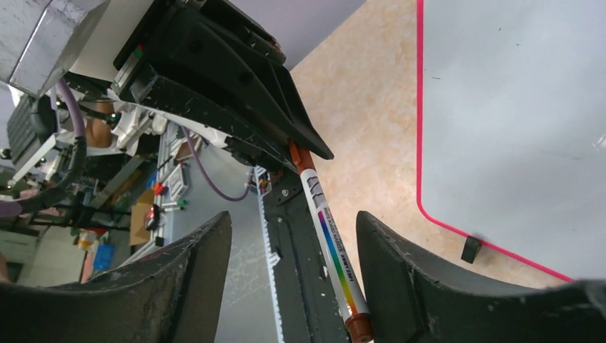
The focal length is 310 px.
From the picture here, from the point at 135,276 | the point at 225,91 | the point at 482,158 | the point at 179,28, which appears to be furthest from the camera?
the point at 482,158

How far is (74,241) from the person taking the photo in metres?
3.766

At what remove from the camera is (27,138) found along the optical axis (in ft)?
2.412

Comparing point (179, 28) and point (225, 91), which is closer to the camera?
point (179, 28)

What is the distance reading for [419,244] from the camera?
41.2 centimetres

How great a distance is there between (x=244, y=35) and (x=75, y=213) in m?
3.263

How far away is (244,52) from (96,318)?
0.164 metres

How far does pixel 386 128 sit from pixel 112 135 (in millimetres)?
1418

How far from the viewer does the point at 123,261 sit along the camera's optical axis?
2894 mm

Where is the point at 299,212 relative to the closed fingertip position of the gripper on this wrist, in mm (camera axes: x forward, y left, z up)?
(424, 3, -51)

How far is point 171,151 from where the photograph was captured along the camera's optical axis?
1.048m

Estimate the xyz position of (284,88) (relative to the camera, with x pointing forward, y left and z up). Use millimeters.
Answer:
(218, 13, 60)

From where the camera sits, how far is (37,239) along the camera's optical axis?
182.11 inches

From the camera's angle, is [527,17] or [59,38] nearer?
[59,38]

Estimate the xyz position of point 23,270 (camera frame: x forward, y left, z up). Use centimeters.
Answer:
(439.8, 402.3, -139.2)

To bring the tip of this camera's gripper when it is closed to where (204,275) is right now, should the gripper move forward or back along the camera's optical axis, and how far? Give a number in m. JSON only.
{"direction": "back", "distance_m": 0.056}

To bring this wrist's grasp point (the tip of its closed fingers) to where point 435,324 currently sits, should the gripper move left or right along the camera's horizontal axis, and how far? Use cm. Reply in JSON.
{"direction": "right", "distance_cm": 2.8}

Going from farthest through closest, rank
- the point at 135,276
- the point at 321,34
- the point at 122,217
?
1. the point at 122,217
2. the point at 321,34
3. the point at 135,276

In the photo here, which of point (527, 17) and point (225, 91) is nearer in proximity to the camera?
point (225, 91)

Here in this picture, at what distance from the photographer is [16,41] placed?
0.337 ft

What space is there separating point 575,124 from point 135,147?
1.612m

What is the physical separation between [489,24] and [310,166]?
0.187 meters

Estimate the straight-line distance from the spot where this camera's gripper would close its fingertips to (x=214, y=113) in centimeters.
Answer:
7.9

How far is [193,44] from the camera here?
14.9cm

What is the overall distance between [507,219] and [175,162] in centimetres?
91.2

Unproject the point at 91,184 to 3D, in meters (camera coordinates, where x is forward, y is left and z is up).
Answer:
(3.245, 2.244, -0.108)

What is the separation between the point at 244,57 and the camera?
0.611 ft
